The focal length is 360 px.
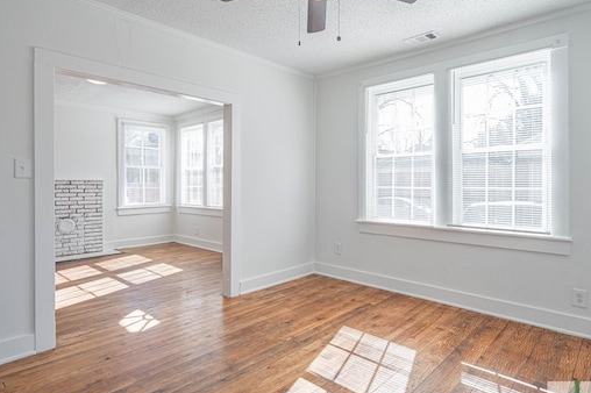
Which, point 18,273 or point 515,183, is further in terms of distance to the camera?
point 515,183

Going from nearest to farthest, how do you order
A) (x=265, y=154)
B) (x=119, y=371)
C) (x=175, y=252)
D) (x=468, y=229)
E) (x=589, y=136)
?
1. (x=119, y=371)
2. (x=589, y=136)
3. (x=468, y=229)
4. (x=265, y=154)
5. (x=175, y=252)

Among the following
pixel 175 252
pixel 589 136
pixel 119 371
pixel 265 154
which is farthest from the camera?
pixel 175 252

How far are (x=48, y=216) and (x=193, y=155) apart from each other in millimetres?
4412

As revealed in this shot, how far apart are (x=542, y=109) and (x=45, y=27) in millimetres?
4062

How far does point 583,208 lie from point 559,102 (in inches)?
35.3

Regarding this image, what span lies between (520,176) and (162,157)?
20.4 feet

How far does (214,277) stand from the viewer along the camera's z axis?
4.71 meters

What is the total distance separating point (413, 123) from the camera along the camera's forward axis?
3.95 metres

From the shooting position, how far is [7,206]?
2.50 metres

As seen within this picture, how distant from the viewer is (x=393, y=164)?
4141 millimetres

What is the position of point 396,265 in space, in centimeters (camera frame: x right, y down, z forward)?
(114, 78, 411)

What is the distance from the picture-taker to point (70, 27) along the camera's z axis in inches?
106

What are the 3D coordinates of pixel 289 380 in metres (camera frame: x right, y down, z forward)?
(-0.04, 1.16, 2.31)

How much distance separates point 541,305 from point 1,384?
405cm

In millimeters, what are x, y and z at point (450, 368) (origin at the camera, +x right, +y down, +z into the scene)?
(1046, 1152, 2464)

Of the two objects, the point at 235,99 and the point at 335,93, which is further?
the point at 335,93

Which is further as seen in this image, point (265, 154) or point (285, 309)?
point (265, 154)

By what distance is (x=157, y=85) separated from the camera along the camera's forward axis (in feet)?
10.5

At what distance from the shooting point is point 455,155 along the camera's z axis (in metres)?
3.61

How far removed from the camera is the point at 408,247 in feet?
13.1

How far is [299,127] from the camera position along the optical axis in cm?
466

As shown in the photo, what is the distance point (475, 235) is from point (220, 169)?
14.2ft
